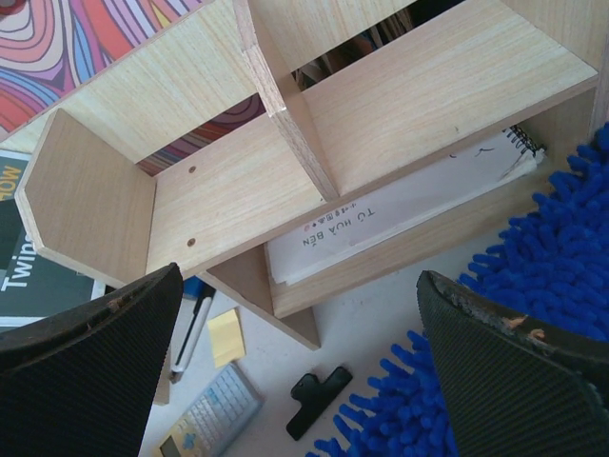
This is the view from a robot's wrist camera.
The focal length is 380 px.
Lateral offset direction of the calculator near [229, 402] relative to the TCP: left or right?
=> left
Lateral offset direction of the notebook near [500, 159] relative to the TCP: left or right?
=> right
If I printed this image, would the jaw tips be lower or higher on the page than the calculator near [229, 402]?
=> higher
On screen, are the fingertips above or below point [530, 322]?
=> above
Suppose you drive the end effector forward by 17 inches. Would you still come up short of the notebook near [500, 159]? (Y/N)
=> N
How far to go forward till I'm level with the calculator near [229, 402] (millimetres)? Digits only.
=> 61
